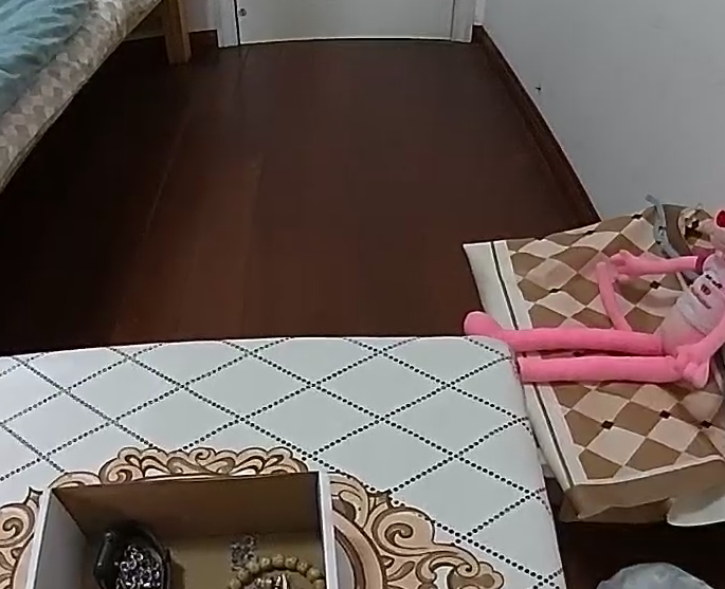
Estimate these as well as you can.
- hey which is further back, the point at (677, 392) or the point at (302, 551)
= point at (677, 392)
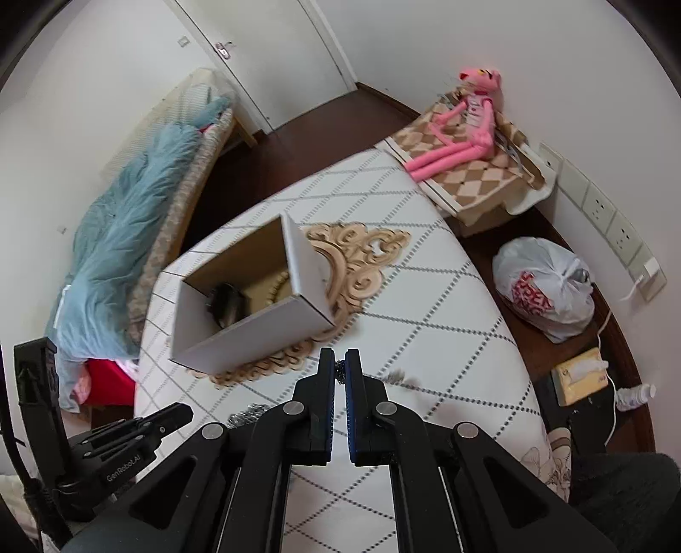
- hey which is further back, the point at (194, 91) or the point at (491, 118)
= point at (194, 91)
